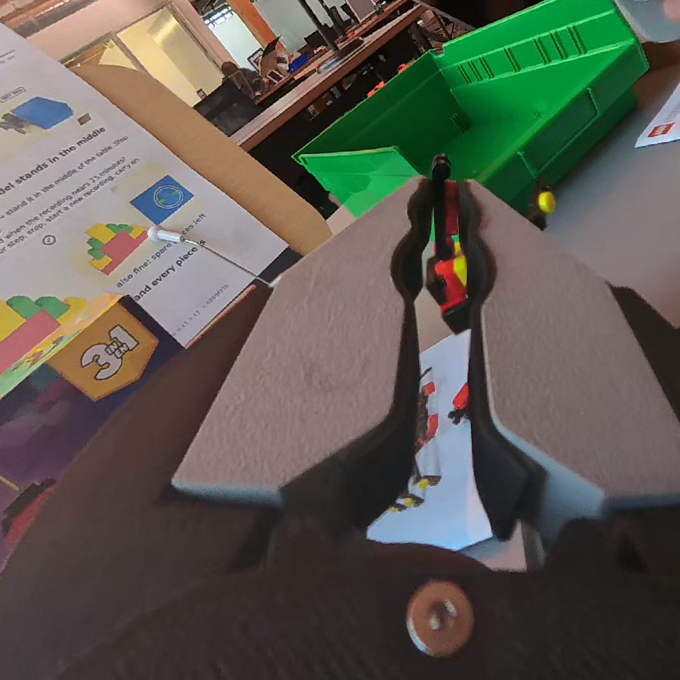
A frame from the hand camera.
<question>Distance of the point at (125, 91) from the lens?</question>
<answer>around 40.1 centimeters</answer>
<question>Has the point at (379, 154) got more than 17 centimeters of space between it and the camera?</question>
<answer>yep</answer>
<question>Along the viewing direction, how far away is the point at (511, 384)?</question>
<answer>around 7.6 centimeters</answer>
